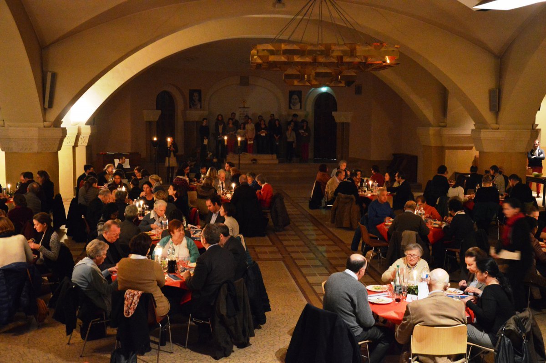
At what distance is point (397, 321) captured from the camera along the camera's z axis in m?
5.18

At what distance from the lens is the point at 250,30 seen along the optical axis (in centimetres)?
1451

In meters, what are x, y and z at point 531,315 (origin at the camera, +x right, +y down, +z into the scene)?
(2.14, 1.11, 5.00)

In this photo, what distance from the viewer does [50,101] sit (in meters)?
11.7

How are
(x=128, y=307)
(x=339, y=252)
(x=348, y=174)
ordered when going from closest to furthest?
(x=128, y=307) < (x=339, y=252) < (x=348, y=174)

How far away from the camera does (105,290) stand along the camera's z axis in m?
5.86

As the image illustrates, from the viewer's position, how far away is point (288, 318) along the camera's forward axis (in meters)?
6.95

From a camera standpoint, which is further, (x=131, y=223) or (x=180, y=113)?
(x=180, y=113)

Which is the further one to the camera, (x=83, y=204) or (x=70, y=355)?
(x=83, y=204)

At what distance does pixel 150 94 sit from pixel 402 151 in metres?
9.19

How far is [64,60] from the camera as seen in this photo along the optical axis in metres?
11.7

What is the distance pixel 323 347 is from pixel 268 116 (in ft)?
63.9

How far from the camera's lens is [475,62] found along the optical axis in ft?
42.6

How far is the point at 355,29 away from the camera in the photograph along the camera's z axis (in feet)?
39.3

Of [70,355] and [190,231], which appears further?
[190,231]

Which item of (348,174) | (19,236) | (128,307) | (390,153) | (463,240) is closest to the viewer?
(128,307)

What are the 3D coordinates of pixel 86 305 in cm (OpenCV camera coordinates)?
(-180, 119, 582)

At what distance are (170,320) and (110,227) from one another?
124cm

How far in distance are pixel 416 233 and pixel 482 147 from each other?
6.78 metres

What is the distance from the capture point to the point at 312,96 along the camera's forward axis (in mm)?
23484

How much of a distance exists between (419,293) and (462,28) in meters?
8.21

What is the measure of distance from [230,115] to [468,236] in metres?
17.0

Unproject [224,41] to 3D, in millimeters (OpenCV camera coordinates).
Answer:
(-1423, -4108, 17781)
